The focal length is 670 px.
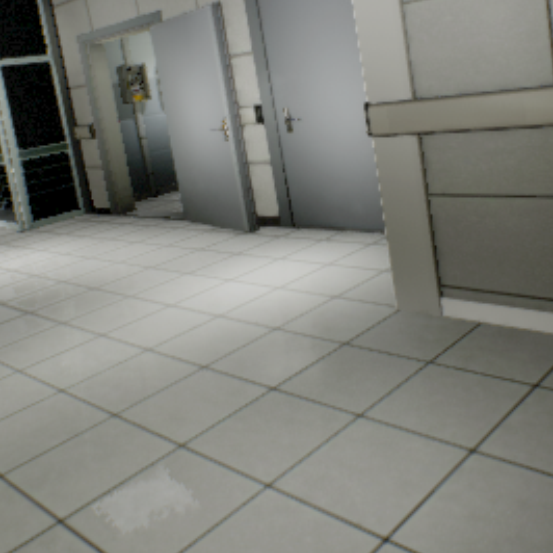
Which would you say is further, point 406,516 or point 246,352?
point 246,352

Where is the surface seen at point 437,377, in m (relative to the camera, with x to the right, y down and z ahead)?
(0.70, 0.41, 2.91)

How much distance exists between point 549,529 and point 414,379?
1.02 meters

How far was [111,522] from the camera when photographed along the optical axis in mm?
2414

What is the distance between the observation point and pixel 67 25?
7760 millimetres

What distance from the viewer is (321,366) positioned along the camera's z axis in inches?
127

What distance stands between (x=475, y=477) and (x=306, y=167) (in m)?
3.77

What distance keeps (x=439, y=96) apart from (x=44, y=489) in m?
2.32

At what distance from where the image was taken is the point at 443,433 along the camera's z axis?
8.24ft

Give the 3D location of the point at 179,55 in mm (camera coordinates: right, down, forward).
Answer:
(-908, -2119, 6103)

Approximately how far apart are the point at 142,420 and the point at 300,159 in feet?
10.4

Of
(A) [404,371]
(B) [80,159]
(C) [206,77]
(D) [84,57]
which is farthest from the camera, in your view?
(B) [80,159]

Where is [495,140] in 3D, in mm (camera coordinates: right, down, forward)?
(1026, -642, 2974)

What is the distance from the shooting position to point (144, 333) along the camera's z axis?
4.09 meters

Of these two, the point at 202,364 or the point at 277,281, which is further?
the point at 277,281

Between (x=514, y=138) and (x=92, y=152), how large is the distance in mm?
6350

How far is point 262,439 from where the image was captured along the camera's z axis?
2717 millimetres

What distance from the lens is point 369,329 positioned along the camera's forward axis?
3534mm

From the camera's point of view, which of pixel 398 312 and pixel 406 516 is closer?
pixel 406 516

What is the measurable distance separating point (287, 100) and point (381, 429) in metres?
3.60

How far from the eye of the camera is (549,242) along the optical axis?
2964 millimetres

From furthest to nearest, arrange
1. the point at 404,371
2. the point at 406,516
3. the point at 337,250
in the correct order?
the point at 337,250 → the point at 404,371 → the point at 406,516

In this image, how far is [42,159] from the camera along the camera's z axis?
8.30m
